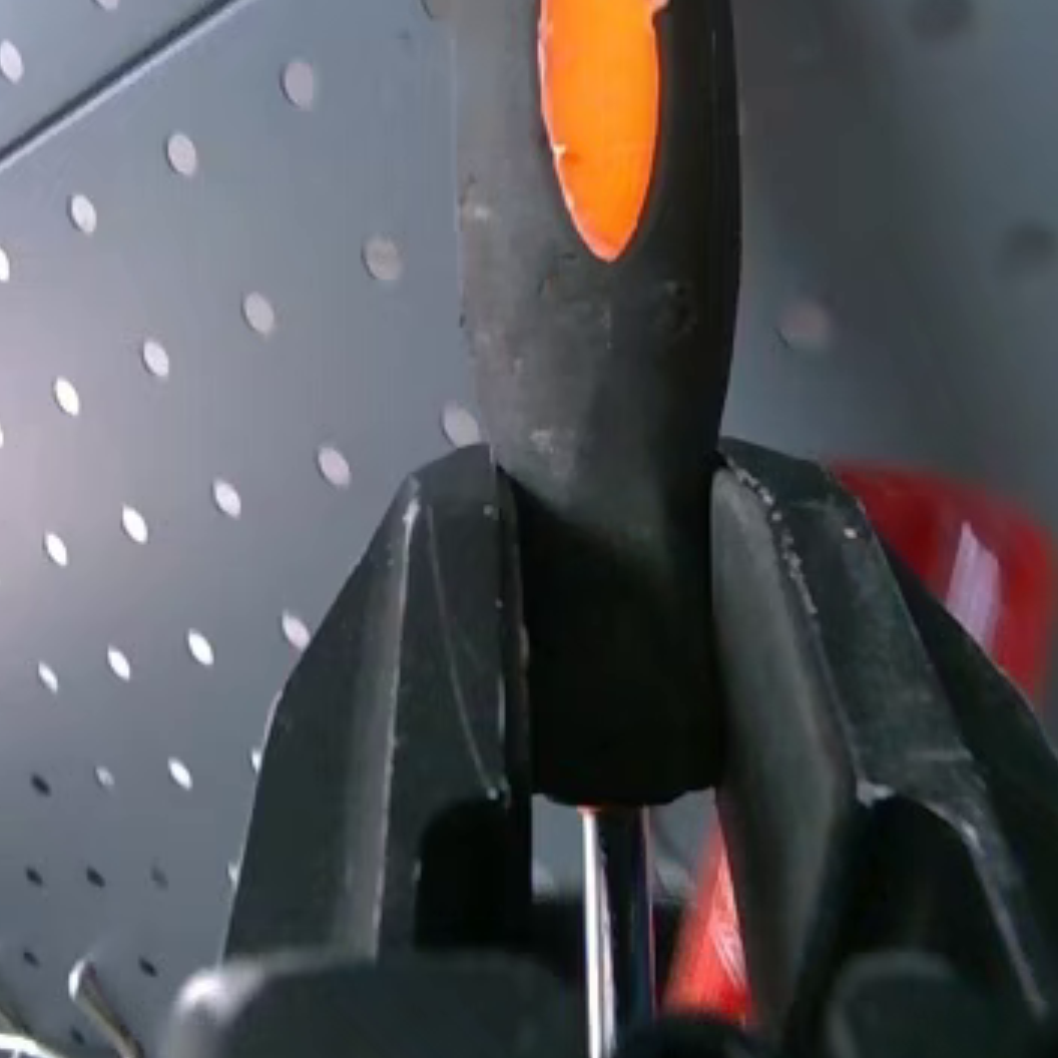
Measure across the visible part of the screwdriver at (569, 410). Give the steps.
True span ≈ 1.7 cm
Endpoints: (483, 412), (720, 407)
Span in the image = √((720 − 483)² + (412 − 407)²) = 237 px
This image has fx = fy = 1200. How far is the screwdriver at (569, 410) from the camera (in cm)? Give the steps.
Distance = focal length × true span / span in the image = 1200 × 1.7 / 237 = 8.6 cm
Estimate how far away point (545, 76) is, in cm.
8.4
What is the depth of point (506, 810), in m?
0.06
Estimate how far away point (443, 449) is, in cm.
15.3
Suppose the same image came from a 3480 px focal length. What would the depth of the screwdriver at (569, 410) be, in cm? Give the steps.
Distance = focal length × true span / span in the image = 3480 × 1.7 / 237 = 25.0 cm
